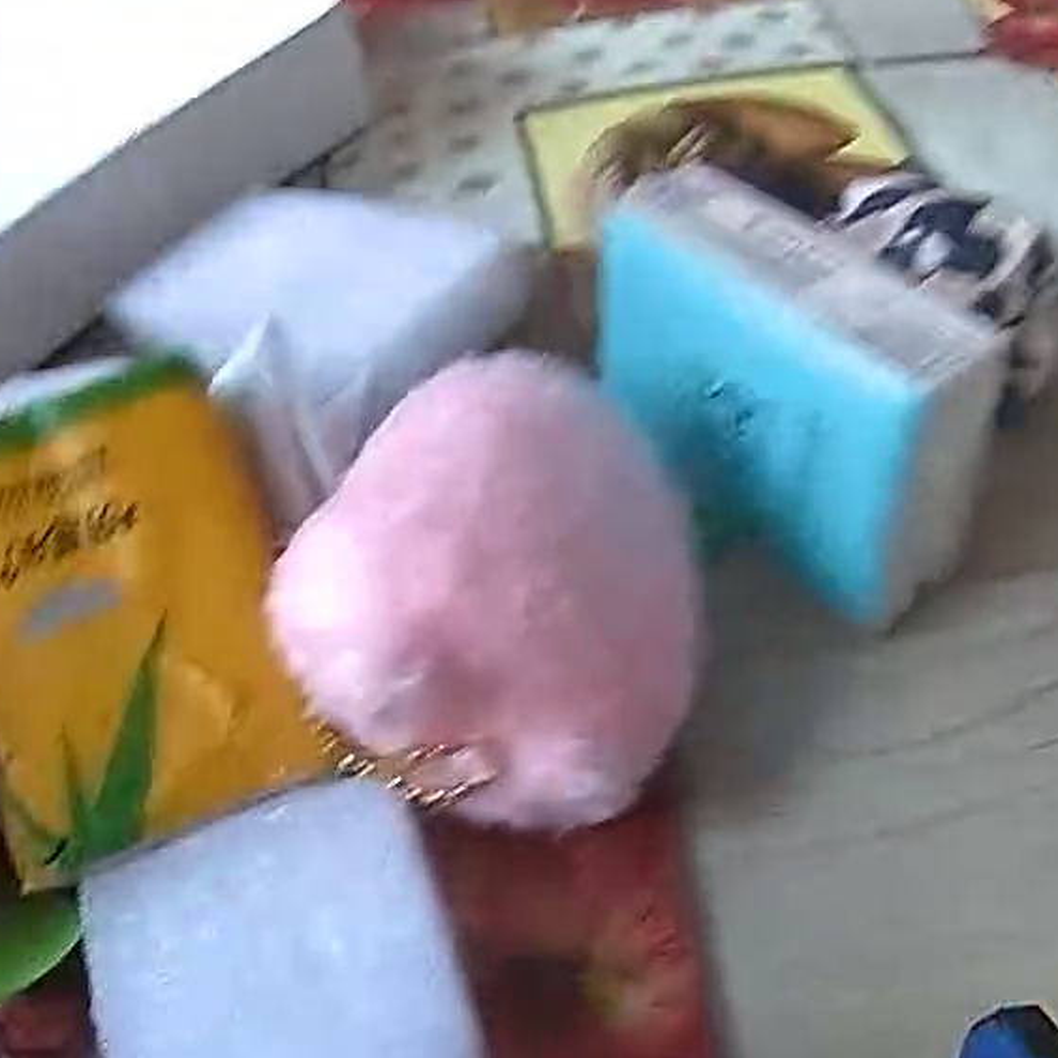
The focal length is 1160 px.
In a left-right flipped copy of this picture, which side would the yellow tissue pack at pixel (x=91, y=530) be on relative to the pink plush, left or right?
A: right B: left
A
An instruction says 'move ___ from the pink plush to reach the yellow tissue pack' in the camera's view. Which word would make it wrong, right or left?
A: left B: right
B
